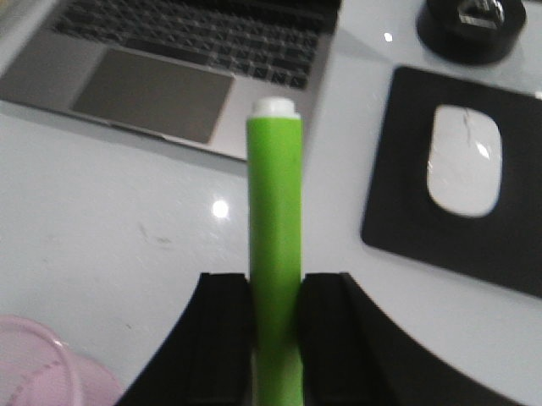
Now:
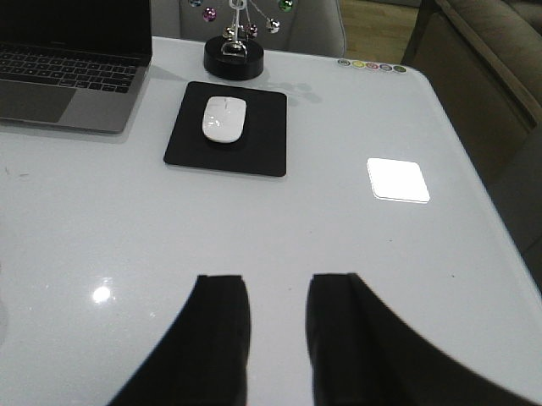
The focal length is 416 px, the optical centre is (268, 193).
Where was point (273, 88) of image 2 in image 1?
[531, 87]
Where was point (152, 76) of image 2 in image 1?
[338, 51]
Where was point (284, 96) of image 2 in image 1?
out of view
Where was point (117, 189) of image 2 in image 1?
hidden
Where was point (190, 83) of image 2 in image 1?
[397, 69]
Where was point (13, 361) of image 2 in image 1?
out of view
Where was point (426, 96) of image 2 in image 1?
out of view
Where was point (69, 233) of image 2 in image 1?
hidden
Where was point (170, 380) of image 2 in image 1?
on the gripper
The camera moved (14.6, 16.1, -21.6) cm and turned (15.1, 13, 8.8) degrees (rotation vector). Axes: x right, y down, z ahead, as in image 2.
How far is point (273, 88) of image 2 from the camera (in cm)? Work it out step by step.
In image 1: (531, 87)
Lens distortion: small
Corrected for the turn = (531, 87) rotated by (-15.1, -13, -8.8) degrees = (398, 177)
Disparity in x = 398 − 273 = 125 px
Pixels from centre = 398 − 268 = 130 px
Depth = (focal length × move right − pixels from centre × move ahead) ÷ disparity = (416 × 14.6 − 130 × (-21.6)) ÷ 125 = (6073.6 − (-2808)) ÷ 125 = 8881.6 ÷ 125 = 71.1 cm
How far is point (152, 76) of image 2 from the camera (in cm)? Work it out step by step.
In image 1: (338, 51)
Lens distortion: small
Corrected for the turn = (338, 51) rotated by (-15.1, -13, -8.8) degrees = (229, 165)
Disparity in y = 165 − 76 = 89 px
Pixels from centre = 165 − 193 = -28 px
Depth = (focal length × move down − pixels from centre × move ahead) ÷ disparity = (416 × 16.1 − (-28) × (-21.6)) ÷ 89 = (6697.6 − 604.8) ÷ 89 = 6092.8 ÷ 89 = 68.5 cm
